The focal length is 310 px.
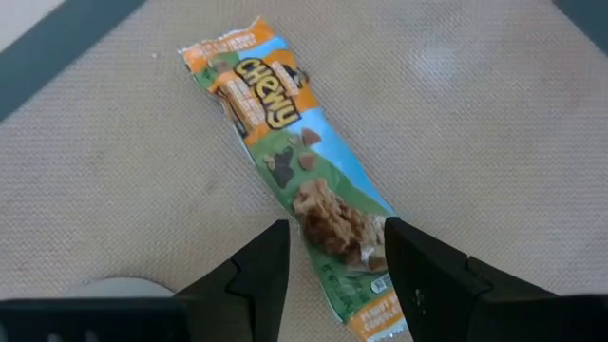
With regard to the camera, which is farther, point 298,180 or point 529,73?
point 529,73

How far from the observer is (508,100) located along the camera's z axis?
0.146 m

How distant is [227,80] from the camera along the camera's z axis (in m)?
0.119

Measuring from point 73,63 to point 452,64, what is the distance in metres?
0.175

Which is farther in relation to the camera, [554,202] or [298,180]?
[554,202]

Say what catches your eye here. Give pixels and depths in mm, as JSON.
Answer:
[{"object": "orange-and-blue Chewy bar", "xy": [304, 180], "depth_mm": 115}]

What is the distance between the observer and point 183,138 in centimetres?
13.6

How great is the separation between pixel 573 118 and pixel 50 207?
0.797 ft

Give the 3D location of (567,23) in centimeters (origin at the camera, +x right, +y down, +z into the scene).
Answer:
(12.8, -7.4, 15.0)

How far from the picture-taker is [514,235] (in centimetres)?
14.0

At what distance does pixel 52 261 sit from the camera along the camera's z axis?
0.426 ft

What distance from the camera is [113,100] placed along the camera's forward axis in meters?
0.136

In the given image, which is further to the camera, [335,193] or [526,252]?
[526,252]

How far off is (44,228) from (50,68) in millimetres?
71

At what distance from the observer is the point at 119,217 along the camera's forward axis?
0.436 ft

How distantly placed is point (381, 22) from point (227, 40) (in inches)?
2.86

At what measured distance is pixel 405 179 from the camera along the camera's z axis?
140 millimetres

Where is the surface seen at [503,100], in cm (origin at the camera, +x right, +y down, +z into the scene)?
(9.4, -3.5, 14.5)
